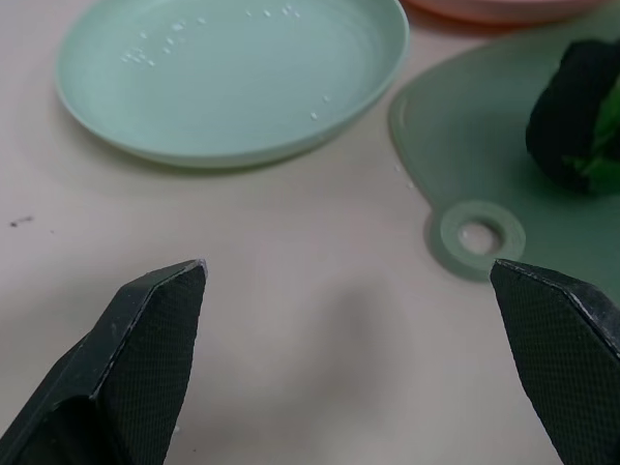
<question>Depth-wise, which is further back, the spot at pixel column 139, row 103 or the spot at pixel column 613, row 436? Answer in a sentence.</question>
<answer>Depth comparison of the spot at pixel column 139, row 103 and the spot at pixel column 613, row 436: the farther is the spot at pixel column 139, row 103.</answer>
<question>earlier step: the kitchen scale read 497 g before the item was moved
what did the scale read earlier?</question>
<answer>497 g</answer>
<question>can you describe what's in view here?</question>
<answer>a pale mint plate with a few water droplets sits on a whitish surface, next to a green board with a round hole in its corner. something dark and green rests on the board, and part of a pinkish-orange item shows at the top edge. two dark textured gripper fingers reach in from the lower corners.</answer>
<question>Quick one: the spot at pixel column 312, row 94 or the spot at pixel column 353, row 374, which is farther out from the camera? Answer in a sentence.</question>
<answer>From the camera's viewpoint, the farther of the spot at pixel column 353, row 374 and the spot at pixel column 312, row 94 is the spot at pixel column 312, row 94.</answer>
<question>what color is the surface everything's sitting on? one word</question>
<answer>white</answer>
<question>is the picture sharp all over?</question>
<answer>no, it's a bit soft and grainy, especially toward the back.</answer>
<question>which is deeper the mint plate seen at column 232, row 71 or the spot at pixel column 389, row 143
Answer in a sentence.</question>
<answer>Between the mint plate seen at column 232, row 71 and the spot at pixel column 389, row 143, the one lying at greater depth is the mint plate seen at column 232, row 71.</answer>
